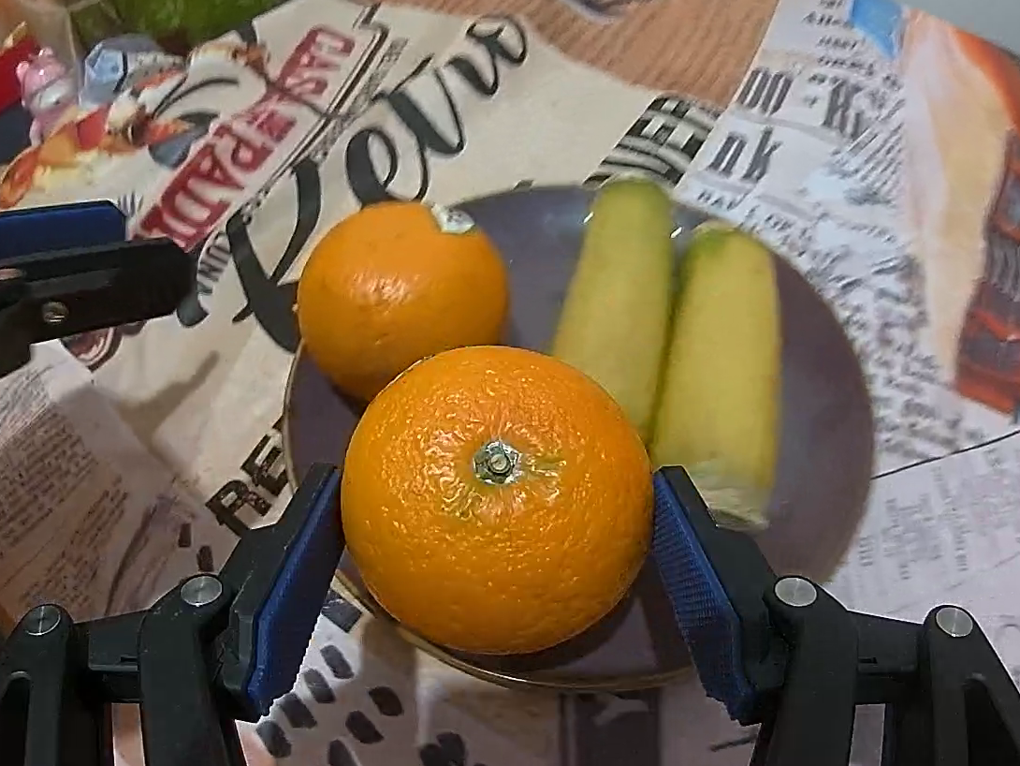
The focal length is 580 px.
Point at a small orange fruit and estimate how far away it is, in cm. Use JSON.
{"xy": [497, 478], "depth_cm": 9.6}
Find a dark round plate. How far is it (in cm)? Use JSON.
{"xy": [632, 647], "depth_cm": 13.0}
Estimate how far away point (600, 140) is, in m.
0.301
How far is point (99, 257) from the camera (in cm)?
10.2
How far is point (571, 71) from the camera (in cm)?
34.2
